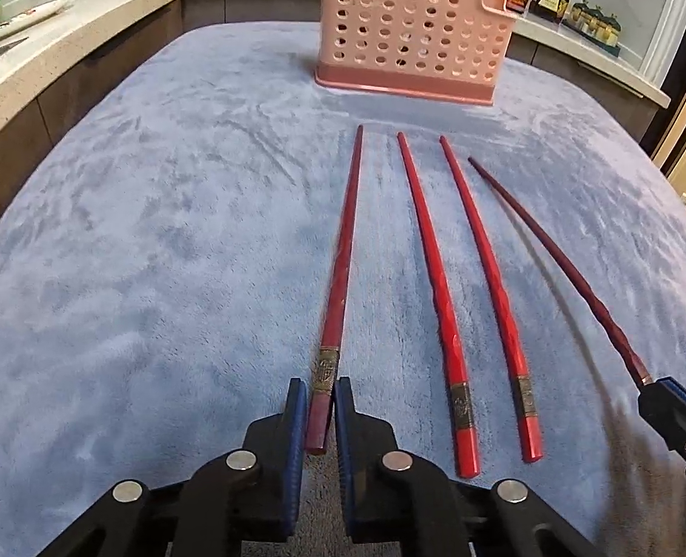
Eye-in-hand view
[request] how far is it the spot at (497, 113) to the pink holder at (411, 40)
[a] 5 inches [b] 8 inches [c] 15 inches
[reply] a
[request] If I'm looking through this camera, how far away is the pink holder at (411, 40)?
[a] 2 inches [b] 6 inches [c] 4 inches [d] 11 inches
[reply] d
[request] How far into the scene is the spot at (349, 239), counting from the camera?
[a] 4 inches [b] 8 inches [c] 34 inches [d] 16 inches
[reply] b
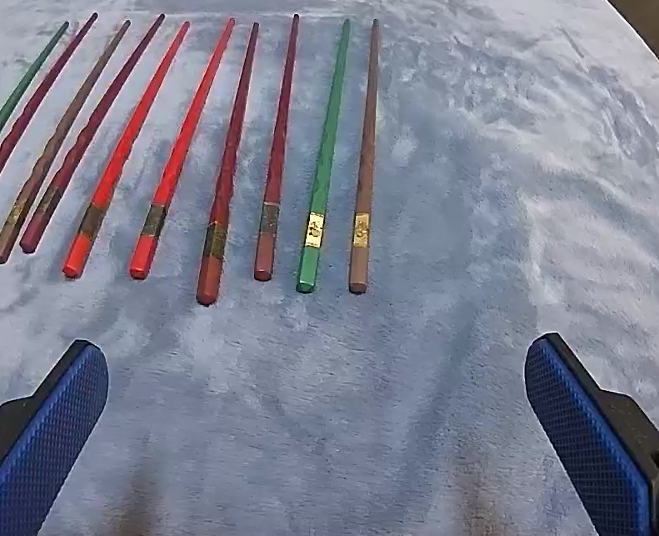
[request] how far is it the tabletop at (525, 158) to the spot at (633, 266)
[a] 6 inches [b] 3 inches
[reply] b
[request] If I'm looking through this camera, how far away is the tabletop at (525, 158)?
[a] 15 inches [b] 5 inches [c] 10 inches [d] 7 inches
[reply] c
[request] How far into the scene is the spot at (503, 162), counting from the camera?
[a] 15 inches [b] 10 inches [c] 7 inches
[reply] b
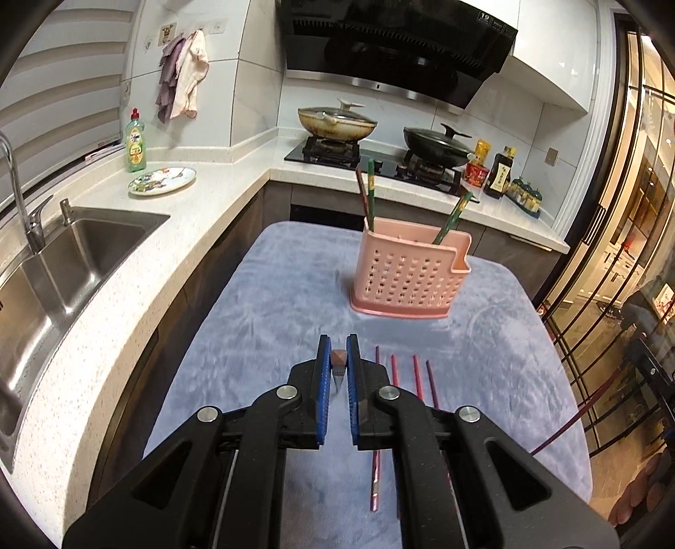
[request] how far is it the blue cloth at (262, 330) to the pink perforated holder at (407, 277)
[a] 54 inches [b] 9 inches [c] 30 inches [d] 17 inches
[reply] b
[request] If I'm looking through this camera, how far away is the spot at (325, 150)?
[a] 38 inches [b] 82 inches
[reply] a
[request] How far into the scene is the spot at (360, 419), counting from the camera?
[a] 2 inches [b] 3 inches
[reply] b
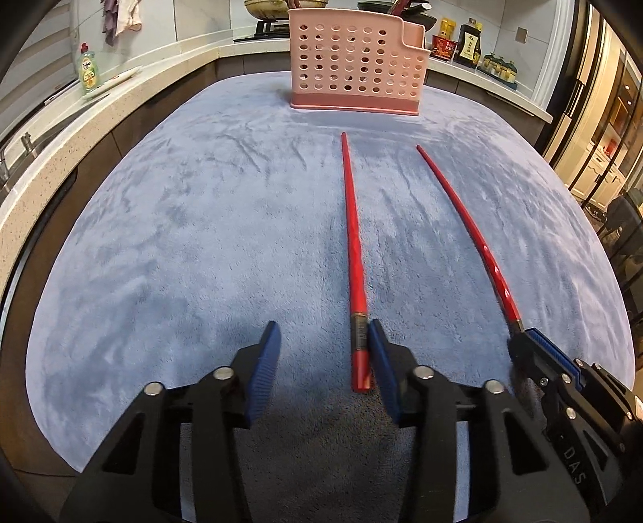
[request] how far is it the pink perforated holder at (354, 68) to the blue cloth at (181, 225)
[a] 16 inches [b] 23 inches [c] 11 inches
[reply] c
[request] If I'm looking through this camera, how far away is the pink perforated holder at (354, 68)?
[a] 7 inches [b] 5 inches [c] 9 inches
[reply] c
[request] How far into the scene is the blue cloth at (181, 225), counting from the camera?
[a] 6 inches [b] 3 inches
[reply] a
